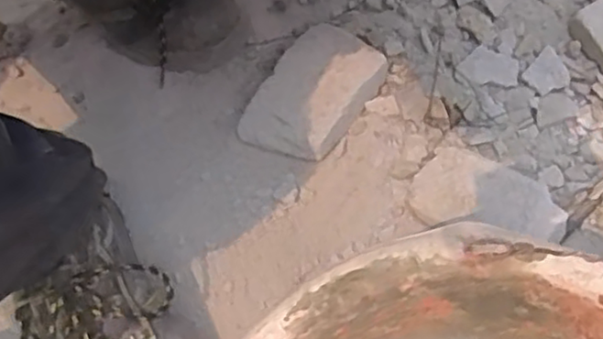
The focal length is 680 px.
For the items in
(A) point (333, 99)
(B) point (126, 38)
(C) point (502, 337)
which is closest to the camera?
(C) point (502, 337)

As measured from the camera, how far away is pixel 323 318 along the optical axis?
0.342 metres

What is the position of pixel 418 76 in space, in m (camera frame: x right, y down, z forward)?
(0.108, -0.085, 0.614)

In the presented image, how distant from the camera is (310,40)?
605mm

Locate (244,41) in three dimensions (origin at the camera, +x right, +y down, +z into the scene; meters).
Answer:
(-0.054, -0.123, 0.662)

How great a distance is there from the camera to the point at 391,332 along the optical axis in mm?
390

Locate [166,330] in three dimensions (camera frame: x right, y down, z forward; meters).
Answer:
(-0.094, 0.113, 0.493)

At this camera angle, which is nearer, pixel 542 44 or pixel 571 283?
pixel 571 283

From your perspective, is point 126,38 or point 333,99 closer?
point 333,99

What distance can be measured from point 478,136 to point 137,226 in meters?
0.302

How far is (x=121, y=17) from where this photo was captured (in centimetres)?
61.6

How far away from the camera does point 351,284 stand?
1.110 ft

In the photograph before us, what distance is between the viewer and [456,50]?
62.3 centimetres

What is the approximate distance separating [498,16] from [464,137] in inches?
5.24

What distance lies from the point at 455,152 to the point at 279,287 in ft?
0.602

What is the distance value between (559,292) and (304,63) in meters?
0.327

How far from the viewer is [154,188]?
599 mm

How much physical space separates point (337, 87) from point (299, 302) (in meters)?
0.273

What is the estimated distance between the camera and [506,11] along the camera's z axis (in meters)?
0.630

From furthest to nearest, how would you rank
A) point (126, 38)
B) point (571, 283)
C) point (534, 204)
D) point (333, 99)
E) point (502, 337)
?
1. point (126, 38)
2. point (333, 99)
3. point (534, 204)
4. point (502, 337)
5. point (571, 283)

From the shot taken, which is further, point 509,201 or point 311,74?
point 311,74

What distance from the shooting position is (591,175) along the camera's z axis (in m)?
0.562

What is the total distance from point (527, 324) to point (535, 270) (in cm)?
6.2
